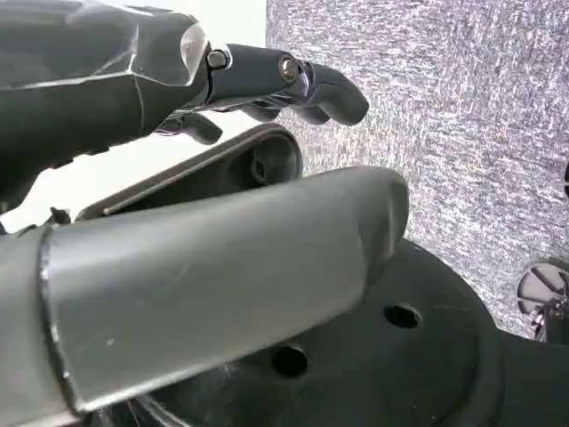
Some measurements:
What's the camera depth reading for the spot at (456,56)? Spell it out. Fifty-seven centimetres.
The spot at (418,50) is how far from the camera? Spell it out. Sixty-two centimetres.
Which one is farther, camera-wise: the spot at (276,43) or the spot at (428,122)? The spot at (276,43).
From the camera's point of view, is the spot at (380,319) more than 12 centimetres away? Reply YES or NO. NO.
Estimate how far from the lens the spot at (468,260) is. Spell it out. Sixty-two centimetres.
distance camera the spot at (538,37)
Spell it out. Forty-eight centimetres.
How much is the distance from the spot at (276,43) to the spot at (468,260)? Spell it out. Sixty-seven centimetres.
